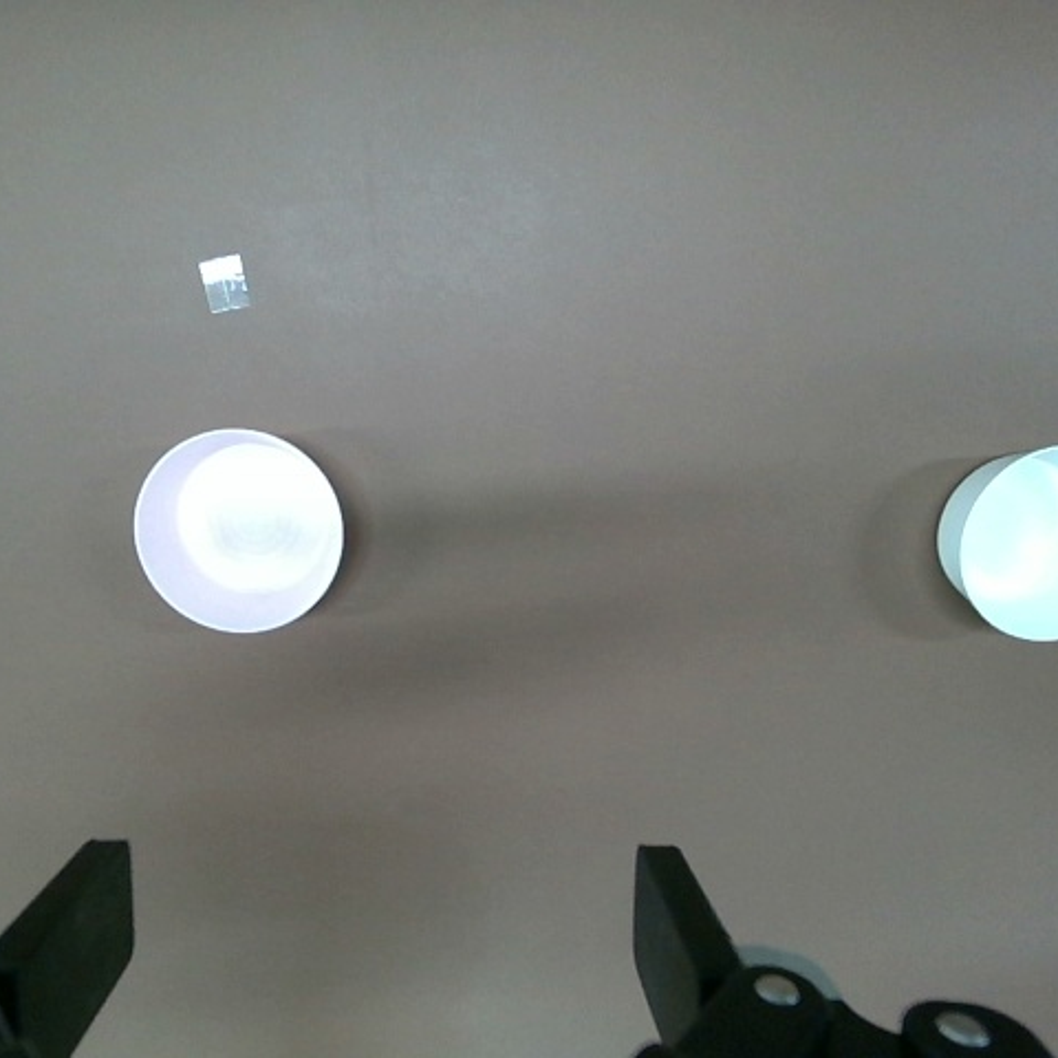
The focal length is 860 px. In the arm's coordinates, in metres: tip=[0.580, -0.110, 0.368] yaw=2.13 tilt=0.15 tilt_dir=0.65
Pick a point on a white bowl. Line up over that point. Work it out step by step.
White bowl: at (236, 508)
Going straight down, the gripper lands at: (416, 496)
Gap right in the picture ≈ -0.110 m
Gap up in the picture ≈ -0.004 m
Picture right, in the arm's axes = (cos(yaw), sin(yaw)) = (cos(2.13), sin(2.13)) = (-0.531, 0.848)
Picture up, in the arm's axes = (-sin(yaw), cos(yaw)) = (-0.848, -0.531)
Move = gap right × picture right + gap up × picture up = -0.110 × (-0.531, 0.848) + (-0.004) × (-0.848, -0.531) = (0.062, -0.091) m
Target = tip + move = (0.580, -0.110) + (0.062, -0.091) = (0.642, -0.201) m
Length of the move = √(0.062² + (-0.091)²) = 0.110 m
Lined up before moving (within 0.02 m)? 0.110 ≥ 0.02, so no
